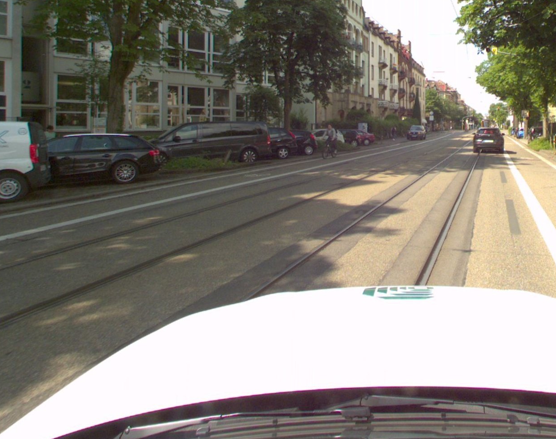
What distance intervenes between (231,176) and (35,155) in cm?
530

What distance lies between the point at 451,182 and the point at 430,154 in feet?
40.0

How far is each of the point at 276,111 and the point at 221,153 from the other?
16993 mm

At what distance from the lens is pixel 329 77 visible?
28961 millimetres

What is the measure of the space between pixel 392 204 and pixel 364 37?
186ft

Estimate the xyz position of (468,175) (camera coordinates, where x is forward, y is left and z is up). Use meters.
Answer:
(12.82, -5.93, 1.18)

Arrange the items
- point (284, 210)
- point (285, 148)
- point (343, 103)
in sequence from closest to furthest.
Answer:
point (284, 210) → point (285, 148) → point (343, 103)

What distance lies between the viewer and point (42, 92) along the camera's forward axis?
80.0 feet

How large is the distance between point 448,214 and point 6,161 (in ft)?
29.9

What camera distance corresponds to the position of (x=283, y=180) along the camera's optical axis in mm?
13017

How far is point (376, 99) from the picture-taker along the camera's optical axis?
213 feet

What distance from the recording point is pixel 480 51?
87.4 feet

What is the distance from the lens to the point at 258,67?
2834 centimetres

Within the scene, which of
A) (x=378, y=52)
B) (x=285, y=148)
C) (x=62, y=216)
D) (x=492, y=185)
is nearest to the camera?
(x=62, y=216)

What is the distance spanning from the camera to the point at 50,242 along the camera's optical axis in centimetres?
689

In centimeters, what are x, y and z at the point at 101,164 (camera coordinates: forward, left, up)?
(1341, 455, 158)

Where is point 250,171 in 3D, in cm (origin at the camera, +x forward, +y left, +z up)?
(1629, 86, 167)

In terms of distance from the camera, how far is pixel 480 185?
1034 centimetres

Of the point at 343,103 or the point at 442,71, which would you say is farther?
the point at 442,71

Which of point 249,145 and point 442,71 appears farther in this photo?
point 442,71

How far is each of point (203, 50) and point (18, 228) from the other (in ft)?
94.9

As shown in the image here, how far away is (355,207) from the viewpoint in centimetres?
821

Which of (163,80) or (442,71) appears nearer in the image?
(163,80)
